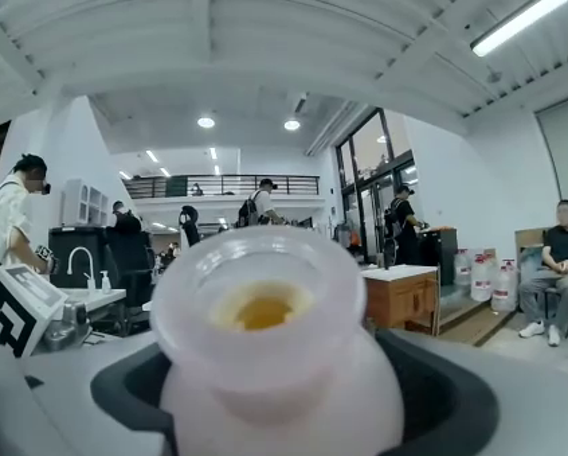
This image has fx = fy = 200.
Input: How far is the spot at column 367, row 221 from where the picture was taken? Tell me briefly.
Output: Close to 19.4 feet.
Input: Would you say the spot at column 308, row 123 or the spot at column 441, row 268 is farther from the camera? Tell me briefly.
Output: That's the spot at column 308, row 123.
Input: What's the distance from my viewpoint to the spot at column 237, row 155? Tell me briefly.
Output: That's 25.3 feet.
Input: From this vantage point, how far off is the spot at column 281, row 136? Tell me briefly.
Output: Approximately 24.5 feet.
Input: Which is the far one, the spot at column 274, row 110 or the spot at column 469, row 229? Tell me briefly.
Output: The farther one is the spot at column 274, row 110.
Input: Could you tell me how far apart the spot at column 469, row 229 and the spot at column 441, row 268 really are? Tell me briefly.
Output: 3.0 feet or so.
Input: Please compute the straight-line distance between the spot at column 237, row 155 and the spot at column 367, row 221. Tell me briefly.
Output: roughly 18.0 feet
